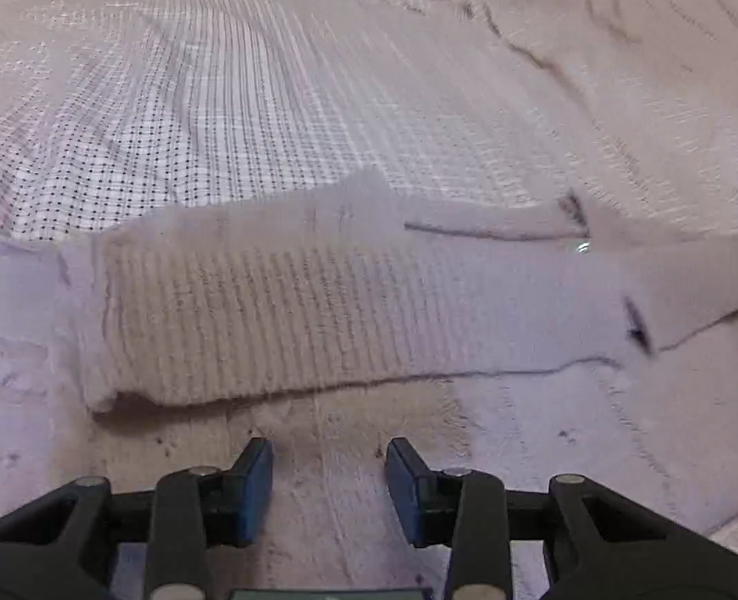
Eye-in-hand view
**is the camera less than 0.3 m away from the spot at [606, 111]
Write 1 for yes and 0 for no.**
0

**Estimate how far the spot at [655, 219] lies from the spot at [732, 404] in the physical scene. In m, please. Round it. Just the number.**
0.18

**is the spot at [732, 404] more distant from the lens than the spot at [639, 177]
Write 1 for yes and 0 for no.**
0

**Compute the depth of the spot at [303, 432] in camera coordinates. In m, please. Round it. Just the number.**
0.18

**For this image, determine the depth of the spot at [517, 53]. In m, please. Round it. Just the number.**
0.65

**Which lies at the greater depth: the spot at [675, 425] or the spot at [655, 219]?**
spot at [655, 219]

